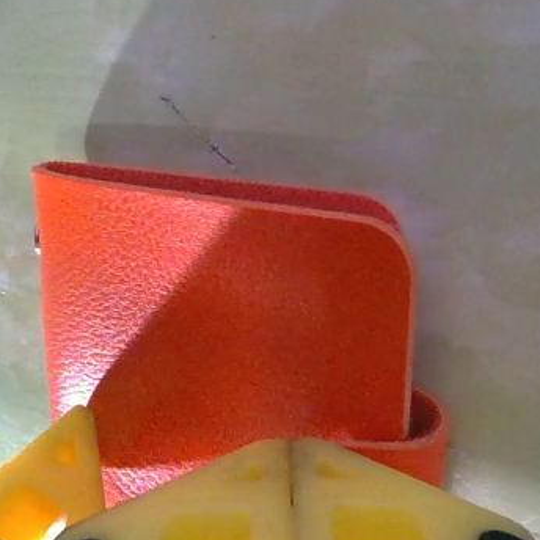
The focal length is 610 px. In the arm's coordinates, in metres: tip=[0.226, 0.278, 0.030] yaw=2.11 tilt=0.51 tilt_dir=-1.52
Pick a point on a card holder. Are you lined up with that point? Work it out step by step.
Card holder: pixel (226, 306)
Spot straight below the gripper: (336, 414)
Error right in the image ≈ -0.013 m
Error up in the image ≈ 0.024 m
Image right, in the arm's axes = (cos(yaw), sin(yaw)) = (cos(2.11), sin(2.11)) = (-0.513, 0.858)
Image up, in the arm's axes = (-sin(yaw), cos(yaw)) = (-0.858, -0.513)
Move = error right × image right + error up × image up = -0.013 × (-0.513, 0.858) + 0.024 × (-0.858, -0.513) = (-0.014, -0.023) m
New position = tip + move = (0.226, 0.278) + (-0.014, -0.023) = (0.212, 0.255) m
Length of the move = √((-0.014)² + (-0.023)²) = 0.027 m
Lined up (within 0.02 m)? 0.027 ≥ 0.02, so no
